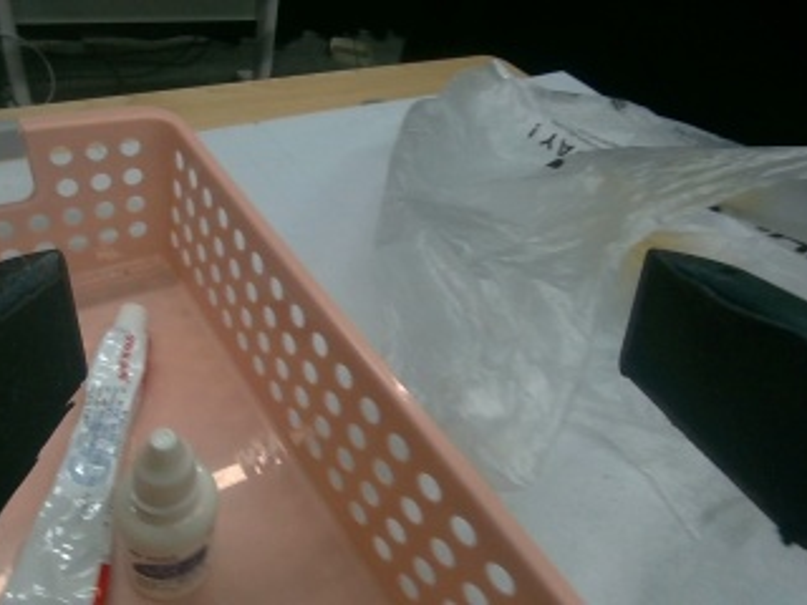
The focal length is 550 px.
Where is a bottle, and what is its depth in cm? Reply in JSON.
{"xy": [167, 492], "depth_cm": 14.3}
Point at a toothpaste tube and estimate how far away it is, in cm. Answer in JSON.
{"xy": [64, 563], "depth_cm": 17.9}
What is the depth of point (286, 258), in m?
0.200
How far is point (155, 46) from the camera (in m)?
1.803
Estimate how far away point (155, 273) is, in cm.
29.2
